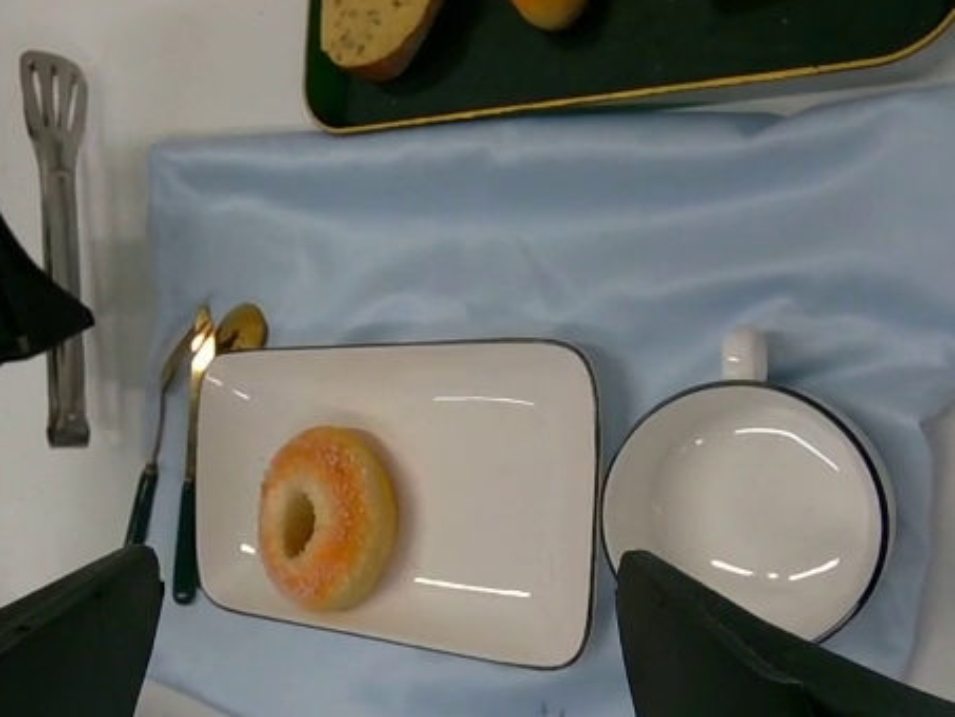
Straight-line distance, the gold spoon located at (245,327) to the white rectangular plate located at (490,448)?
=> roughly 19.2 cm
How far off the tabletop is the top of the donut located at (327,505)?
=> It reaches 4.7 cm.
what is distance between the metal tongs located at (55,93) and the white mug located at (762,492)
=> Estimated: 53.6 cm.
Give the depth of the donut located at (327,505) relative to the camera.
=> 43.0 cm from the camera.
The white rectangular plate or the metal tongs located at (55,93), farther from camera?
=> the metal tongs
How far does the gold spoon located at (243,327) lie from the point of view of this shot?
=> 51.2 cm, roughly.
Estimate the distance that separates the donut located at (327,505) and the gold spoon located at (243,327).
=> Close to 14.6 cm.
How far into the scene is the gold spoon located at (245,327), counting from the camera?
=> I'd estimate 51.1 cm.
